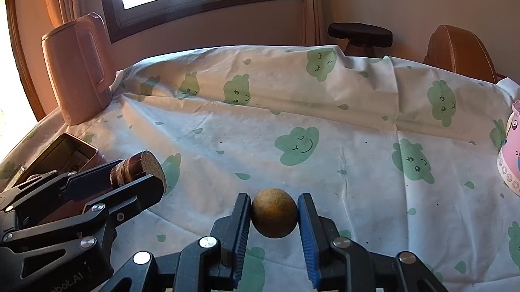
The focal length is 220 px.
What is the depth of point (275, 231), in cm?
10.7
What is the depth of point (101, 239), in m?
0.066
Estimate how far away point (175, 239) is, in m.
0.152
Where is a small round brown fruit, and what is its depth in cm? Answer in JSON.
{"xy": [274, 210], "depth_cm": 10.7}
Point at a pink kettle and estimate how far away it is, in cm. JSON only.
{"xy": [88, 78], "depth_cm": 32.1}
